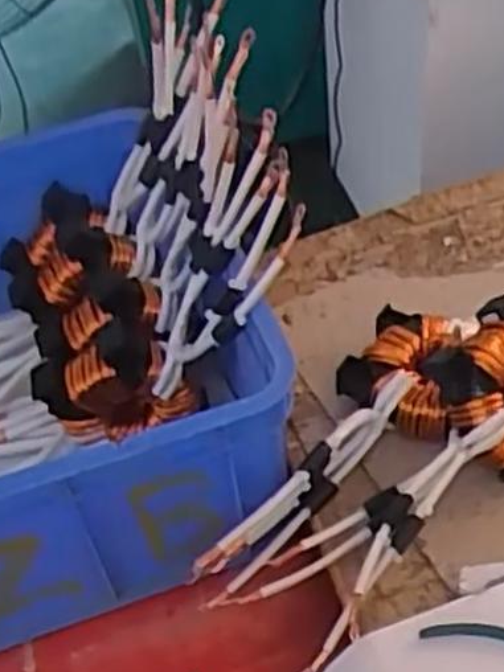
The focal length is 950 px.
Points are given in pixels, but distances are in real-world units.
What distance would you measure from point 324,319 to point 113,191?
0.240m

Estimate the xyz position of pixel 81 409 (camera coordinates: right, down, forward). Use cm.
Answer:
(-14.6, 6.5, 83.3)

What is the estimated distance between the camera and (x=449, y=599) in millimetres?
697

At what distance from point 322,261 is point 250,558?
1.139ft

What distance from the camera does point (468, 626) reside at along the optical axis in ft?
2.190

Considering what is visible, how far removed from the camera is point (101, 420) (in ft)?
2.768

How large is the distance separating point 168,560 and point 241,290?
235 mm

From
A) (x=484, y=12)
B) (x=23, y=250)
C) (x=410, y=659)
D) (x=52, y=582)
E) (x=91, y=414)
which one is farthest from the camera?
(x=484, y=12)

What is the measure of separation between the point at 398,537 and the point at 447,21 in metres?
1.019

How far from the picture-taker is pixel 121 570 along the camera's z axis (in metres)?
0.763

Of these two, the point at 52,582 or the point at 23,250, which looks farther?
the point at 23,250

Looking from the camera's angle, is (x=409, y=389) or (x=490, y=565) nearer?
(x=490, y=565)

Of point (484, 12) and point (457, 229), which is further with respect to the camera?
point (484, 12)

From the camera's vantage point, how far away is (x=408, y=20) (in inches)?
61.10

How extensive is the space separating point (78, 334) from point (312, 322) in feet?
0.751

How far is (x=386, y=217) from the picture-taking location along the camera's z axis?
3.402 feet

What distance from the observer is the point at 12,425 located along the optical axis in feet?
3.014

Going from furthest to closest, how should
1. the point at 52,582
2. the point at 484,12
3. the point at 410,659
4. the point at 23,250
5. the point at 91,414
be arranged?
1. the point at 484,12
2. the point at 23,250
3. the point at 91,414
4. the point at 52,582
5. the point at 410,659

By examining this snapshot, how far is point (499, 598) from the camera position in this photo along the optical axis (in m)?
0.681

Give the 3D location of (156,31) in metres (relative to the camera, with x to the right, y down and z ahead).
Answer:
(-0.075, -0.242, 0.815)

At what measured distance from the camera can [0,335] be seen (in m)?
1.024

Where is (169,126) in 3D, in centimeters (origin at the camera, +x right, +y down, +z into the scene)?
(-7.2, -18.5, 89.5)

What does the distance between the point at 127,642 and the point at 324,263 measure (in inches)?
17.23
